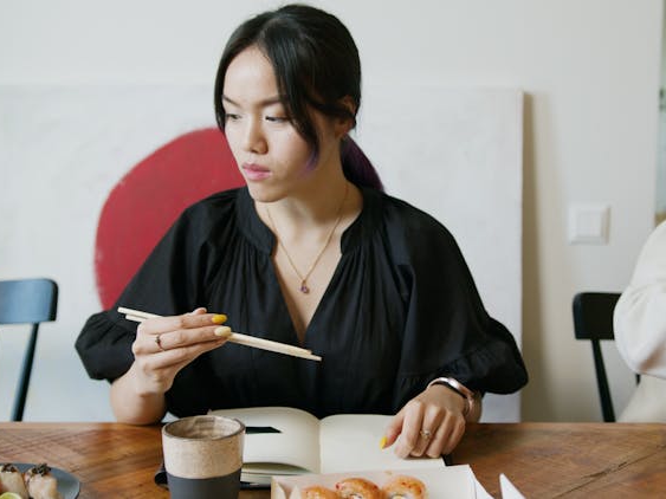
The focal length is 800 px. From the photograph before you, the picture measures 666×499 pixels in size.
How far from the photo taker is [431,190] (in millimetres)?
2057

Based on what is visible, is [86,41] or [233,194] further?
[86,41]

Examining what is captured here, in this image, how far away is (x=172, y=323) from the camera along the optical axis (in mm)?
1031

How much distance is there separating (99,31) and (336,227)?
108cm

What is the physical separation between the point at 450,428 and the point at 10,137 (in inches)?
61.9

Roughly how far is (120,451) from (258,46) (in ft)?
2.09

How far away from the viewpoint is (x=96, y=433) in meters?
1.19

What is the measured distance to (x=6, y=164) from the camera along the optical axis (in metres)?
2.18

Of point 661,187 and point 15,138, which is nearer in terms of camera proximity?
point 15,138

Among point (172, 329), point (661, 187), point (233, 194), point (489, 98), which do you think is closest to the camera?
point (172, 329)

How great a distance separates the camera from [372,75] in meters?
2.07

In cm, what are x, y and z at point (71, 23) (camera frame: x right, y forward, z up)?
(-69, 216, 60)

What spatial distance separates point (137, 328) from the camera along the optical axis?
1.19 m

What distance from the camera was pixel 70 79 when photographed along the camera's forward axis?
2.17 meters

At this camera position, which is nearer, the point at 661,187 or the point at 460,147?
the point at 460,147

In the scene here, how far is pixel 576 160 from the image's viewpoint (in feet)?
6.76

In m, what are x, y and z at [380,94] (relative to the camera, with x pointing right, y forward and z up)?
(0.12, 2.05, 0.40)

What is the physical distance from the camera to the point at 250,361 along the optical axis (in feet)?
4.42

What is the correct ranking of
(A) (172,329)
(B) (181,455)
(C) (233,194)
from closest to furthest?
(B) (181,455), (A) (172,329), (C) (233,194)

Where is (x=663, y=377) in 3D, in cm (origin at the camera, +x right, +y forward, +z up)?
(54, 128, -21)

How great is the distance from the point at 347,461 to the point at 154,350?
0.95ft

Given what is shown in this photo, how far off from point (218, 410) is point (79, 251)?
3.52 feet

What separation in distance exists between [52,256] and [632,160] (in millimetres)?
1545
